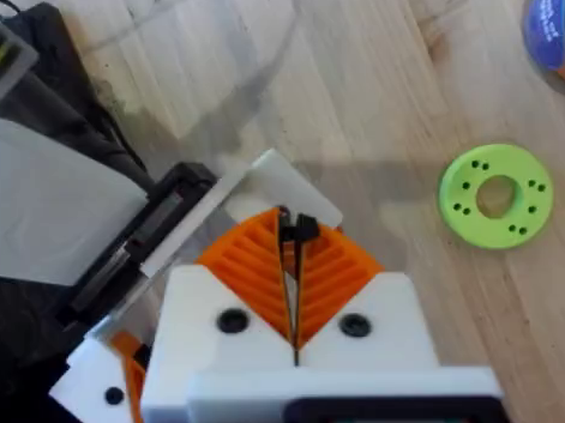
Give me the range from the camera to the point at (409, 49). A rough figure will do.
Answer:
Around 37 cm.
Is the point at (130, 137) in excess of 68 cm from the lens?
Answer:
No.
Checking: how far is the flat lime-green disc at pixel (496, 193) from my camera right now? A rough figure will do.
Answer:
Around 38 cm.
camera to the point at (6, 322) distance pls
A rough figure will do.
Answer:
Around 136 cm.
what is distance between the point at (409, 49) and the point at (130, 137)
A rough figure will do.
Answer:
Around 26 cm.
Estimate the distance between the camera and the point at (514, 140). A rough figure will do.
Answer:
Around 37 cm.
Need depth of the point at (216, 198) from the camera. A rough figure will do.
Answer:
Around 20 cm.
